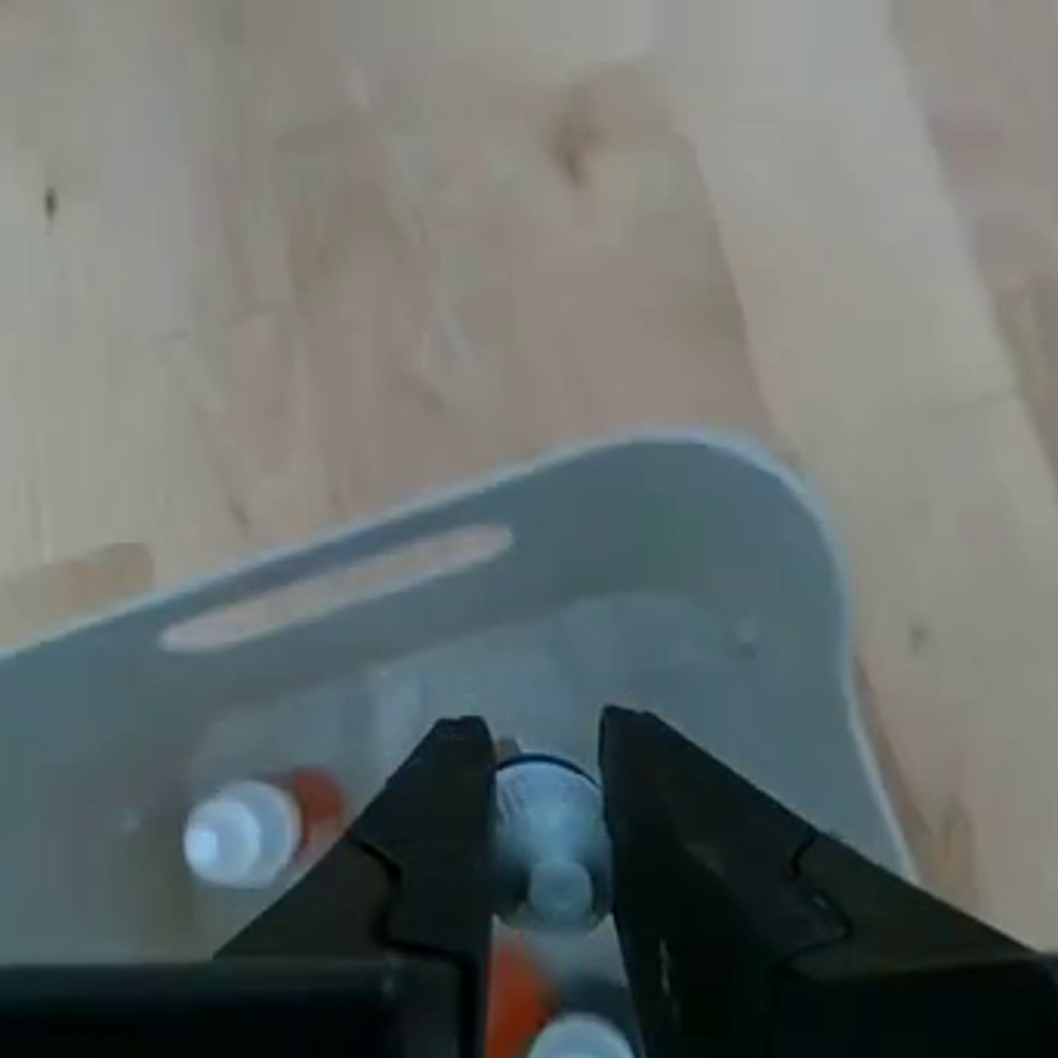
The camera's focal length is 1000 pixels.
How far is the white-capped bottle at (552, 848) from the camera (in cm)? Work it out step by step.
Physical size ≈ 1.7 cm
Edge pixels: (552, 757), (552, 933)
Apparent size = 933 - 757 = 176 px
Distance from the camera = focal length * physical size / apparent size = 1000 * 1.7 / 176 = 9.7 cm
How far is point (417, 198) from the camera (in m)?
0.235
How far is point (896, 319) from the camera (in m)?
0.205
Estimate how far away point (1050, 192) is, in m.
0.203
